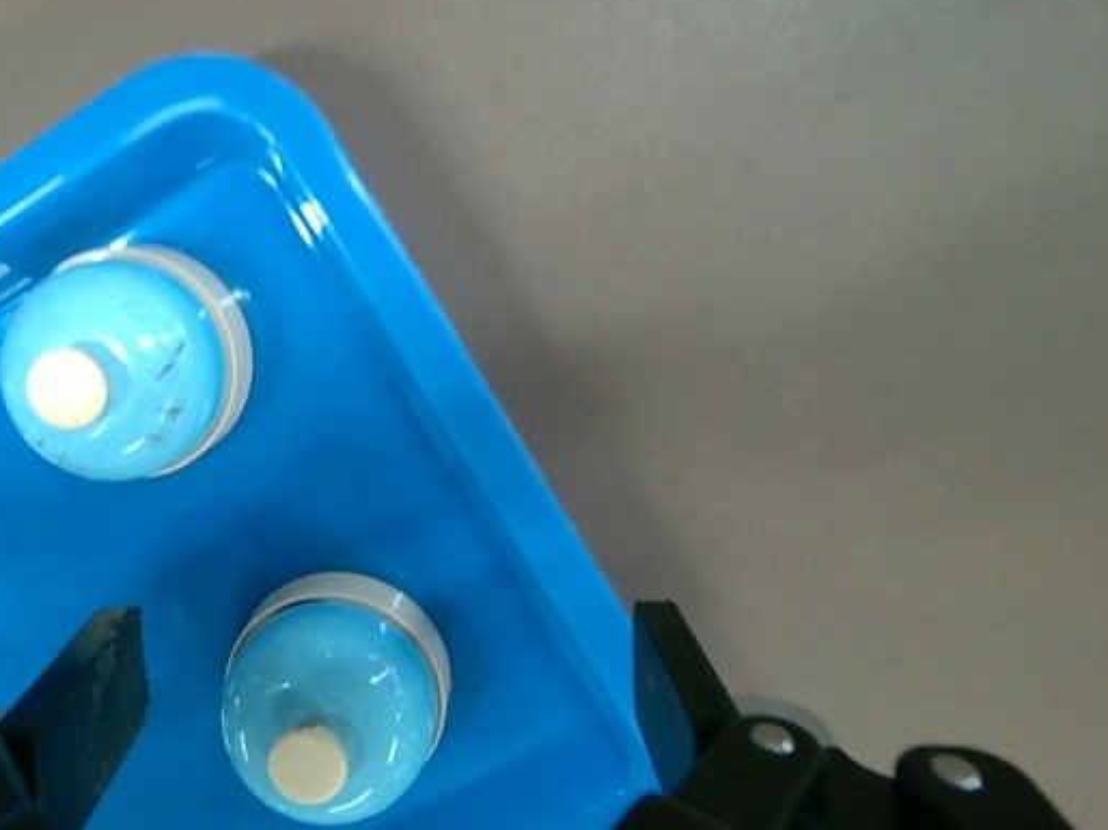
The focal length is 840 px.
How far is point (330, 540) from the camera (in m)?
0.244
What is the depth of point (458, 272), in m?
0.231
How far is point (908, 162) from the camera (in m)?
0.216
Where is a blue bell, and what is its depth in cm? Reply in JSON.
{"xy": [333, 688], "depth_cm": 21.0}
